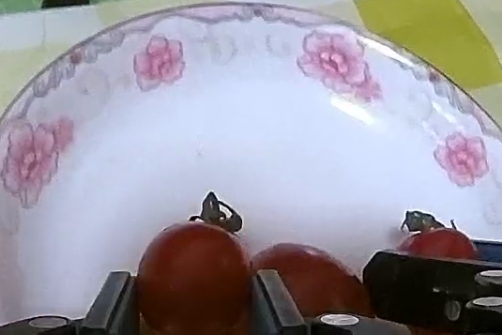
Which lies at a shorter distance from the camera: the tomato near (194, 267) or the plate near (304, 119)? tomato
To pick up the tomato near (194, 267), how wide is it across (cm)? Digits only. 2.6
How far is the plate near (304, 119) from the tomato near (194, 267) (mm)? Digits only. 119
